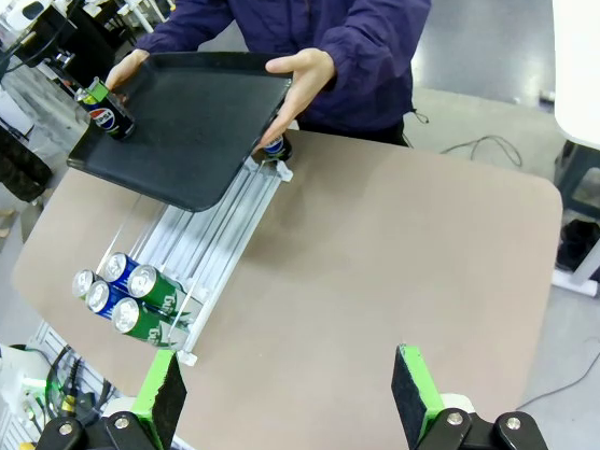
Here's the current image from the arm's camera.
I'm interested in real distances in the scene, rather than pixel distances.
d(the spot at (277, 216), the spot at (410, 179)):
23.6 centimeters
d(the spot at (211, 283), the spot at (455, 230)):
40.4 centimeters
d(the spot at (25, 140), the spot at (78, 112)):
162.4 centimeters
the spot at (410, 179) z-depth:
62.9 centimeters
the spot at (211, 283)/the spot at (455, 230) closer to camera:
The spot at (455, 230)
more distant of the spot at (25, 140) / the spot at (242, 178):
The spot at (25, 140)
depth to the spot at (277, 216):
67.8 centimeters
the spot at (78, 112) z-depth:
212.6 centimeters
